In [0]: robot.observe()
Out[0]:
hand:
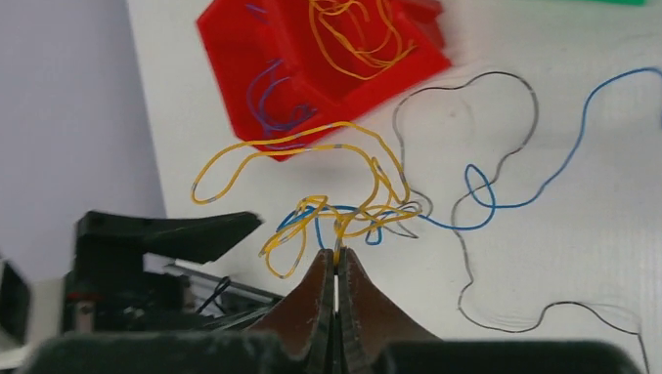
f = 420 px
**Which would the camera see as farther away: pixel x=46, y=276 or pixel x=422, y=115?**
pixel x=46, y=276

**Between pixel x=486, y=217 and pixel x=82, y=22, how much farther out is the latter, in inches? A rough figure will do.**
around 15 in

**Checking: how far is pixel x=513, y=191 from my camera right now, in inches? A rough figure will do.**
around 14 in

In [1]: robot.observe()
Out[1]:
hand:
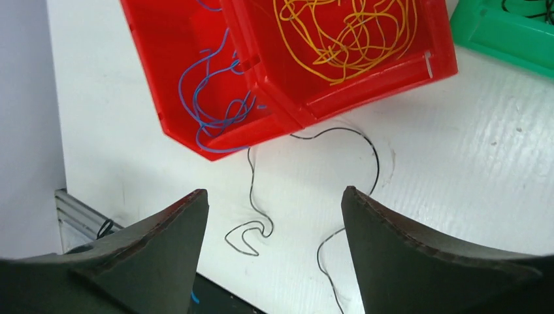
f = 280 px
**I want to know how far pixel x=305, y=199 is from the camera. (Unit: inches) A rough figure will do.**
around 12 in

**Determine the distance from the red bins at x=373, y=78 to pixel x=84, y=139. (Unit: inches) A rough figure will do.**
around 21 in

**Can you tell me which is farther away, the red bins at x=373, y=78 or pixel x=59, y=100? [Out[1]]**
pixel x=59, y=100

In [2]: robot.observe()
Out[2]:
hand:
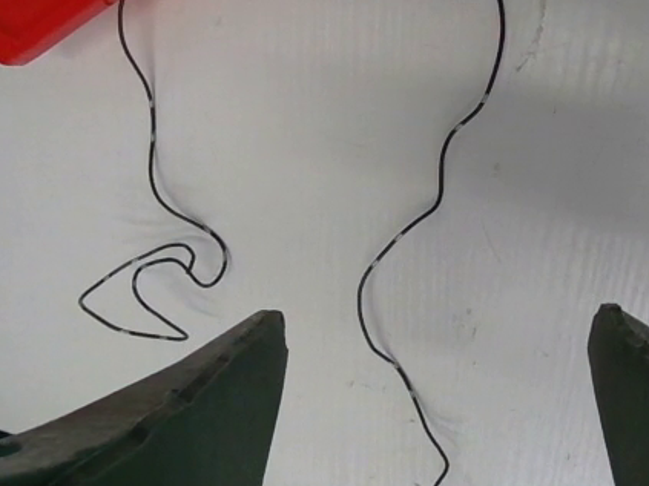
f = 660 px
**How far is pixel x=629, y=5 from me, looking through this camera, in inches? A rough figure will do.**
around 7 in

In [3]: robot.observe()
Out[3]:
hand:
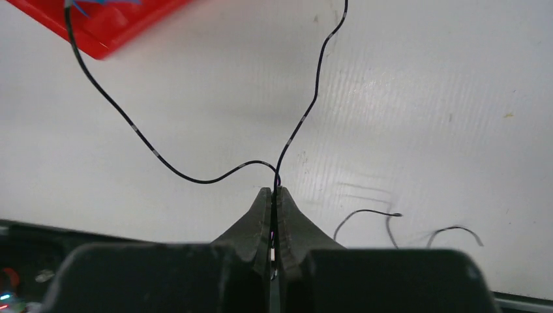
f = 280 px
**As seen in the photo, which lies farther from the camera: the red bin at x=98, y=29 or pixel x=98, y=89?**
pixel x=98, y=89

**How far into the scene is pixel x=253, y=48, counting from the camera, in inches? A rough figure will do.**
around 9 in

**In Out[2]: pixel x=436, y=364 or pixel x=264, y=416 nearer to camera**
pixel x=264, y=416

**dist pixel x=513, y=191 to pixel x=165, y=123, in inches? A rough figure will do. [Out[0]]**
around 24 in

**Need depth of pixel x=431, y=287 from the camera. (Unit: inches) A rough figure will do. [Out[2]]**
around 9 in

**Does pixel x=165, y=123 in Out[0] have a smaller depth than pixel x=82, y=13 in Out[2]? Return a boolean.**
false

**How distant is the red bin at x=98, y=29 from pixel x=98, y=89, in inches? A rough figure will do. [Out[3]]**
around 3 in

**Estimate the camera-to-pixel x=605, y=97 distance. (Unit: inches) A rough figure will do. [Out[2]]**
around 8 in

